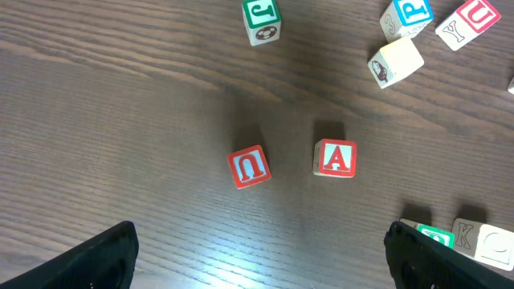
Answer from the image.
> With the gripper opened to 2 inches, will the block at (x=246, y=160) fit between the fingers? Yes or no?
yes
